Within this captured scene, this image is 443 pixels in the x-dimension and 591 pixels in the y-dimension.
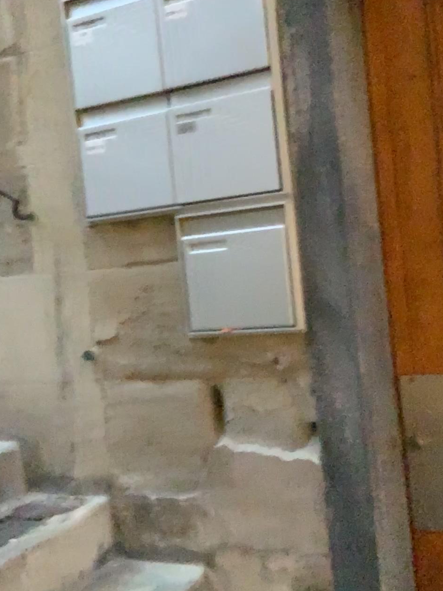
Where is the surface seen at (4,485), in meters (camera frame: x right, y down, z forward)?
(-0.62, 0.55, 2.17)

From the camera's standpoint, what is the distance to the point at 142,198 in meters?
2.02

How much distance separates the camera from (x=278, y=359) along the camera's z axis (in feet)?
6.33

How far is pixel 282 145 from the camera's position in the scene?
1.84 metres

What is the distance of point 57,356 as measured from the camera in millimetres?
2237

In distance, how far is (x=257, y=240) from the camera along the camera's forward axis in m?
1.89

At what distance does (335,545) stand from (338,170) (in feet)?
3.02

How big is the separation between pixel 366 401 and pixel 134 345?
2.21 ft

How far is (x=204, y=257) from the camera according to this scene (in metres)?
1.96

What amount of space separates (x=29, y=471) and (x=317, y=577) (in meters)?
0.92

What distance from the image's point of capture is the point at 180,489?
6.89 ft

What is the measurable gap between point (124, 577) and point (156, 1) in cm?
153

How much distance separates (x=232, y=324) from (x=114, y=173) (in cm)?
56

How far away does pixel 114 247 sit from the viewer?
2143mm

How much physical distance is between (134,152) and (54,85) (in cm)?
35

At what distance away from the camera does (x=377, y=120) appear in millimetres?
1971

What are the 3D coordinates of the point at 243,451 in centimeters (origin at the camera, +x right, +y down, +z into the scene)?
(6, 41, 199)

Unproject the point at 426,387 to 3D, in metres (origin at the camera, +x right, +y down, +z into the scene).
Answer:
(0.53, 0.24, 1.95)
